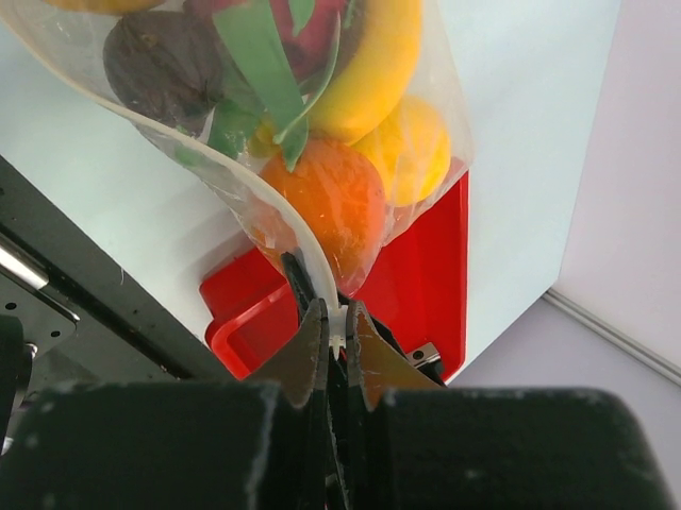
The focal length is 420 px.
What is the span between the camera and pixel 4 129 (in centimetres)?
24.7

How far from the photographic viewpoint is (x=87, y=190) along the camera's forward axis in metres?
0.291

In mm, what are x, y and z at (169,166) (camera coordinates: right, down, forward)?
(-134, -71, 317)

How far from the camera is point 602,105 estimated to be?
0.681 m

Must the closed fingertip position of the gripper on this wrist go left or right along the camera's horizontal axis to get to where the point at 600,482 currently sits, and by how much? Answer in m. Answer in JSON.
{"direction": "right", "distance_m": 0.020}

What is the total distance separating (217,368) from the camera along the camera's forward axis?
18.19 inches

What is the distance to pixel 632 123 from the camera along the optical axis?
2.170 feet

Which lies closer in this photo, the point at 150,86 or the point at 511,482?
the point at 511,482

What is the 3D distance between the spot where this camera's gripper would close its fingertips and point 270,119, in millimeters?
123

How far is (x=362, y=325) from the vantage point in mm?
116

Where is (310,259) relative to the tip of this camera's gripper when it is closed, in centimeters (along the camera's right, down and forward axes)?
(-1.2, -1.7, 2.6)

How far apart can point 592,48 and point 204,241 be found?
0.597 meters

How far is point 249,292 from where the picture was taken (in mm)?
352

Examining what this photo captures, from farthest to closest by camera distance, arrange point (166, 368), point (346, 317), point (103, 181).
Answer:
point (166, 368)
point (103, 181)
point (346, 317)

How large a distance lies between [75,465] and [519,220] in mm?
785

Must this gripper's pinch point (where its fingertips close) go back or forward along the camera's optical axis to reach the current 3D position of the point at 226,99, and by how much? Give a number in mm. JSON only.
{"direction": "forward", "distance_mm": 74}

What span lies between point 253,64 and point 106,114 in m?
0.122

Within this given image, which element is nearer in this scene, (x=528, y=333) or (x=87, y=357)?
(x=87, y=357)

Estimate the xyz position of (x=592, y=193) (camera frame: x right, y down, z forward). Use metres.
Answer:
(0.486, -0.127, 0.809)

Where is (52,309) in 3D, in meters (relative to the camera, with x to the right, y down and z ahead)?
(-0.219, 0.039, 0.309)

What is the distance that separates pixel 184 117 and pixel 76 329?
21.3cm

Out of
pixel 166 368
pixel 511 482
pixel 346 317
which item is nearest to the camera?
pixel 511 482

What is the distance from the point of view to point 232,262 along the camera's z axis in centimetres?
39.3

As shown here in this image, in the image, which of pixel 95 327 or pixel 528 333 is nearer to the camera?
pixel 95 327

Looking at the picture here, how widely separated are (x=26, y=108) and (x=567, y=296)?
1155mm

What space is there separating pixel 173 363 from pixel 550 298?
1008mm

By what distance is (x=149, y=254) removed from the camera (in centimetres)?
34.4
